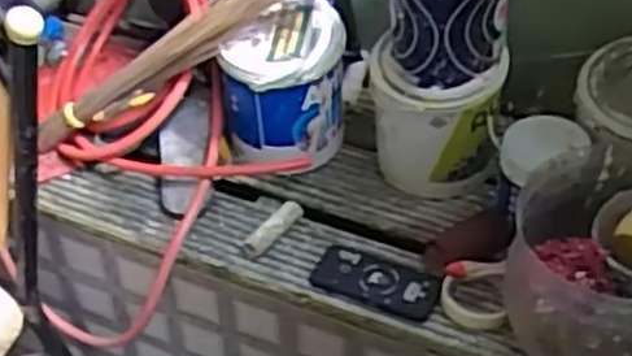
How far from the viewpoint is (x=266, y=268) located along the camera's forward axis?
4.146 feet

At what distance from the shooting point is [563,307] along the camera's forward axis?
1.020 metres

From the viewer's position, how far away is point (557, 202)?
114.5 centimetres

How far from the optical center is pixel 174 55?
1303 mm

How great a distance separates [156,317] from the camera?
1399 millimetres

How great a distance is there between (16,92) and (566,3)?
2.473 feet

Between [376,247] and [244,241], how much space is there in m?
0.185

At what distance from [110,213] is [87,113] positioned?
6.17 inches

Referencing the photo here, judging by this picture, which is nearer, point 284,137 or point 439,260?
point 439,260

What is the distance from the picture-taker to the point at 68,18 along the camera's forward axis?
163.7cm

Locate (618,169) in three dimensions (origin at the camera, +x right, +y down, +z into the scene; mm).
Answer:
(363, -8, 1139)

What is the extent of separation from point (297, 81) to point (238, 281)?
0.285m

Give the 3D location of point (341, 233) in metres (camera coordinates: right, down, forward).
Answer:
(0.036, 0.080, 1.321)

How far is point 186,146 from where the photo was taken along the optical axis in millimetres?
1377

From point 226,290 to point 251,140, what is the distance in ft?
0.780

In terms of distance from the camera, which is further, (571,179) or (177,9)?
(177,9)

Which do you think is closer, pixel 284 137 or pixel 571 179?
pixel 571 179

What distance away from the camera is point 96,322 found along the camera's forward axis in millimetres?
1475

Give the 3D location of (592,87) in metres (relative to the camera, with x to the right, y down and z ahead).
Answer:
(0.355, -0.114, 1.226)

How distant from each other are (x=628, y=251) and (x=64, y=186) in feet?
2.586

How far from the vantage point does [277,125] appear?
1.352m
